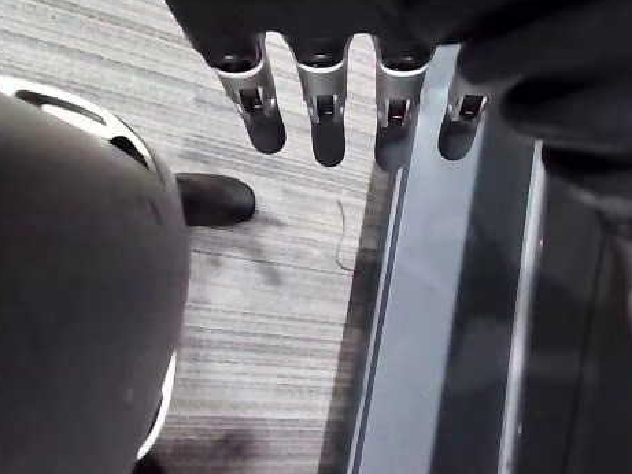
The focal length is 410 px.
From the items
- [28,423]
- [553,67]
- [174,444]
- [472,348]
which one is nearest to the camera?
[553,67]

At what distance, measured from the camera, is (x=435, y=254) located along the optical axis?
50.6 centimetres

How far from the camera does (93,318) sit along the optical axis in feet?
0.476

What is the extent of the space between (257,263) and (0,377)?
489mm

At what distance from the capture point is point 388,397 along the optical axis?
0.479 meters

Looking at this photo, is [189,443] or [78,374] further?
[189,443]

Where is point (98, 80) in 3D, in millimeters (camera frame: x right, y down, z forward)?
(-264, -192, 573)

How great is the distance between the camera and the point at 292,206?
0.615 meters

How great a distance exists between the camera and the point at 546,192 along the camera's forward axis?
0.539 m

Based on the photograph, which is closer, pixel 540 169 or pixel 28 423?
pixel 28 423

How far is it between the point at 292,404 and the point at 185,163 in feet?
1.187

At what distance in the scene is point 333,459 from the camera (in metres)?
0.590

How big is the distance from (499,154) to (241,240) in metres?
0.369

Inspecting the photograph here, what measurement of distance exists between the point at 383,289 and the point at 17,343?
41.1 centimetres

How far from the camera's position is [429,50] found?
0.352ft

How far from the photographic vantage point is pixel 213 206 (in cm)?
56.2

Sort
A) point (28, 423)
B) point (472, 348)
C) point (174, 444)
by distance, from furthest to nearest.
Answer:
point (174, 444) → point (472, 348) → point (28, 423)

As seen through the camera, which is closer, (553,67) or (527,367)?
(553,67)

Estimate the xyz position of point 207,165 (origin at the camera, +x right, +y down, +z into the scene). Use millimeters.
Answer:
(-142, -96, 595)

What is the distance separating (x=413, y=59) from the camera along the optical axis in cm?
11.2

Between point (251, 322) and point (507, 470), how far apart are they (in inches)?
15.57

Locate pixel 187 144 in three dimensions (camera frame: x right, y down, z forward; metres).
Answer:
(-0.166, -0.121, 0.591)

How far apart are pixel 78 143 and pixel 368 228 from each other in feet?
1.640
